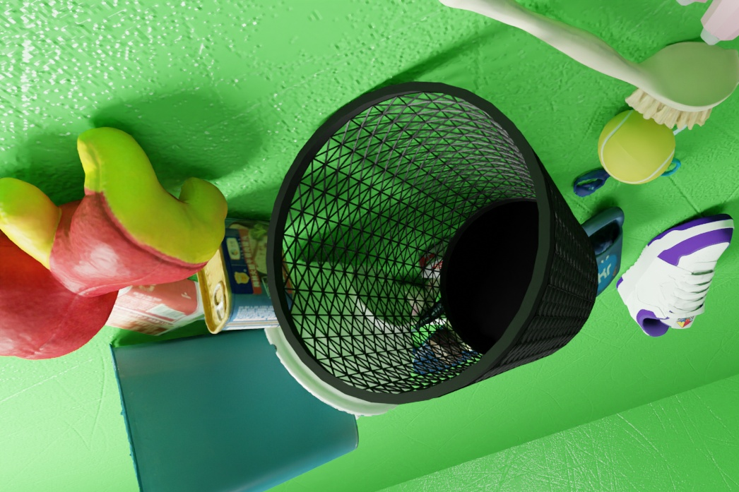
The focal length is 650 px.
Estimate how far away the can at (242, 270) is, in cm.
54.6
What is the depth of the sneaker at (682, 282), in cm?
90.8
